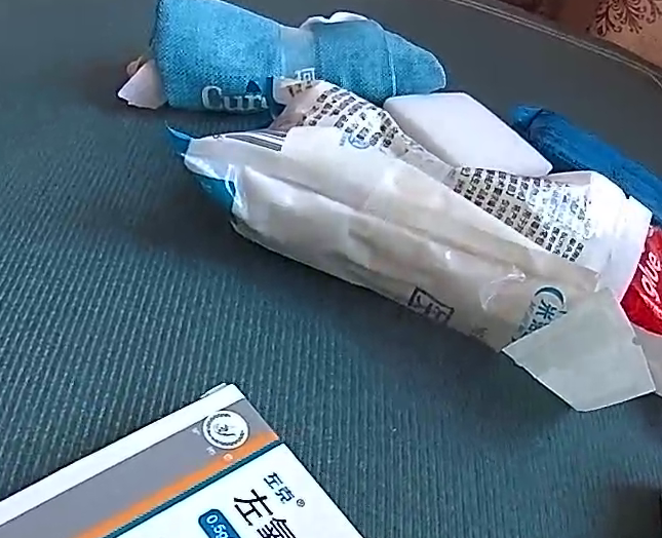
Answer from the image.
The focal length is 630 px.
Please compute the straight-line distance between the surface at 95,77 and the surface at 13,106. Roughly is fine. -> 0.04 metres
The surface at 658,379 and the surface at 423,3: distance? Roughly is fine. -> 0.32 metres
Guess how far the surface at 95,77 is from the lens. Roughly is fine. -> 0.25 metres
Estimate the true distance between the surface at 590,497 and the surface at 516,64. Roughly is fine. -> 0.30 metres
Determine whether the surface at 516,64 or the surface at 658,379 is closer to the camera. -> the surface at 658,379
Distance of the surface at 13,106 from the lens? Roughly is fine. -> 0.22 metres
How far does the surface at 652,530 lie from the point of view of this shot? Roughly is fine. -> 0.15 metres
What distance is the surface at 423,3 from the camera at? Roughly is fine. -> 0.42 metres
